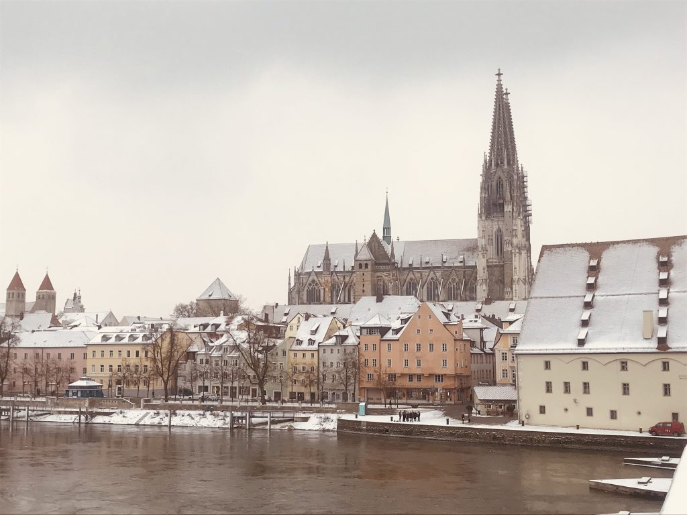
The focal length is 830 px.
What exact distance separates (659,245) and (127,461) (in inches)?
1619

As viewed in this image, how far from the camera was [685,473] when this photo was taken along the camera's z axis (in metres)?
25.7

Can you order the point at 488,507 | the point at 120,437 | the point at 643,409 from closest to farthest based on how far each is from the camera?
the point at 488,507, the point at 643,409, the point at 120,437

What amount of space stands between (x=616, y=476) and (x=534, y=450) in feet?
36.7

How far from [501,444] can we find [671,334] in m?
14.0

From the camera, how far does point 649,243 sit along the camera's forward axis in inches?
2479

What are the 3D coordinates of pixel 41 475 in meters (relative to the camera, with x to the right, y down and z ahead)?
(-16.49, 11.91, 45.03)

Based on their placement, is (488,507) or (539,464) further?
(539,464)

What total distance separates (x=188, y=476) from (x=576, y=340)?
2993 centimetres

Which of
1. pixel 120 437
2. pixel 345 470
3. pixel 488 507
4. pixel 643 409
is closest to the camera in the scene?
pixel 488 507

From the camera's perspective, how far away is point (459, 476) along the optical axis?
43844 mm

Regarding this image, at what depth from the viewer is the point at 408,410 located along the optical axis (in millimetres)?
71562

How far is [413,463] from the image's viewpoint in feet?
160

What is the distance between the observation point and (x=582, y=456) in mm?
50875

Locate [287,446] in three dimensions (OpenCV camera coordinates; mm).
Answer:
(-3932, 13256, 57938)

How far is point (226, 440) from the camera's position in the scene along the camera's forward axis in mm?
62344

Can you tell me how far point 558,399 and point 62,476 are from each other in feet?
112

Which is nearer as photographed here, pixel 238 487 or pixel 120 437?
pixel 238 487

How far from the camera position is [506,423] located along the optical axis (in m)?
61.4

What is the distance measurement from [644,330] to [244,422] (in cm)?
3508

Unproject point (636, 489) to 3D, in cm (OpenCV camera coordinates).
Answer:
(1331, 1057, 3753)

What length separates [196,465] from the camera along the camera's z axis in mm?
48625
